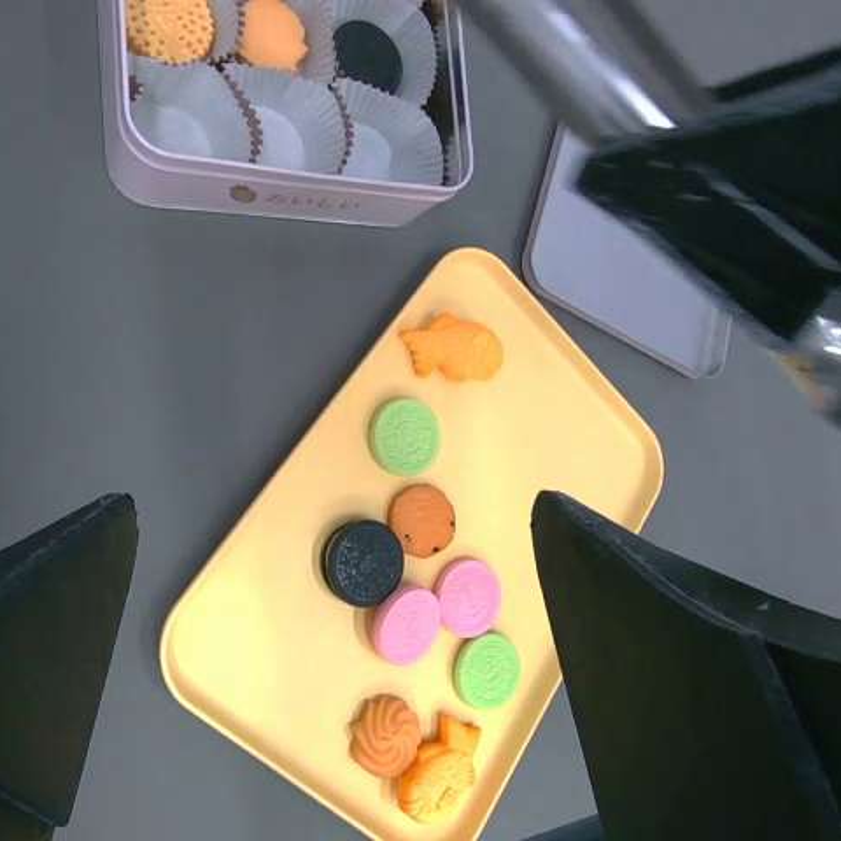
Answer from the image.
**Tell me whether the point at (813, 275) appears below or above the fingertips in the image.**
Above.

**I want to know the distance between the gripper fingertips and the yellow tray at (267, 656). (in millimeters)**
225 millimeters.

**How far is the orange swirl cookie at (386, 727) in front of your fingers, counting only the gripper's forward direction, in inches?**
1.1 inches.

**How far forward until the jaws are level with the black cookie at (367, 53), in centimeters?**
32.5 centimeters.

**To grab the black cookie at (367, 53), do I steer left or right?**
Right.

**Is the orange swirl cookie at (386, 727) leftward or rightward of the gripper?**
Right.

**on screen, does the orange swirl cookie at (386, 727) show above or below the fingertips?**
Below.

